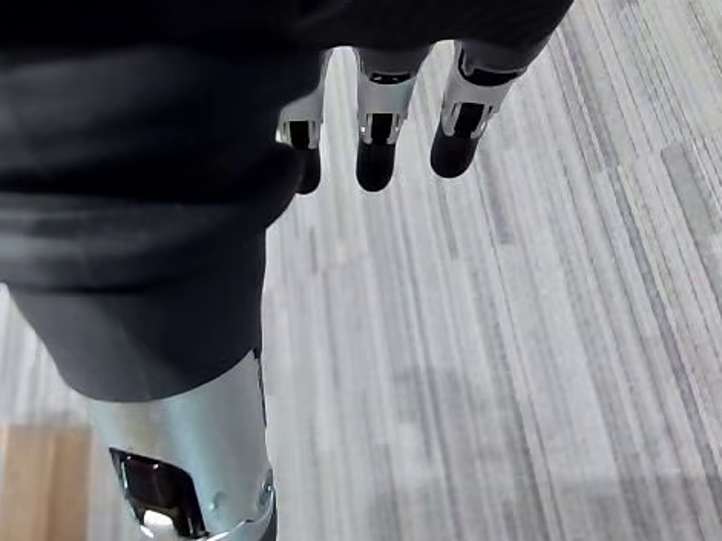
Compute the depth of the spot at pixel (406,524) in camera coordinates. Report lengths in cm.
63.7 cm.
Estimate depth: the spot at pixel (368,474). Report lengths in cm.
68.1 cm.
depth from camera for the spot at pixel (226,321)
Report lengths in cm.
6.3 cm.
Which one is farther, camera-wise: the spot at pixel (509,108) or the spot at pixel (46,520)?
The spot at pixel (46,520).
